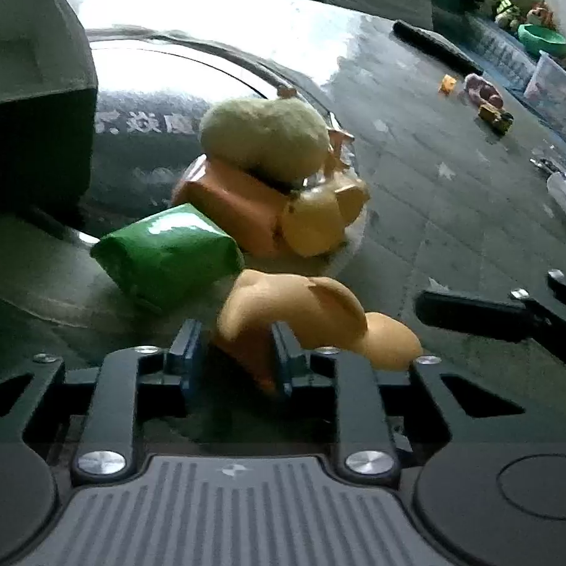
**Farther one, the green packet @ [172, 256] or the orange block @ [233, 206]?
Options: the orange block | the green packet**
the orange block

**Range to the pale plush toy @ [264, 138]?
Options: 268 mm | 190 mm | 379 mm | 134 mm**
268 mm

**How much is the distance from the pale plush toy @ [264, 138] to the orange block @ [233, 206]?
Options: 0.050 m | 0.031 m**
0.050 m

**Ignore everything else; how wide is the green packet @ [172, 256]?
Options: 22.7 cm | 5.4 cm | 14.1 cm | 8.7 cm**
5.4 cm

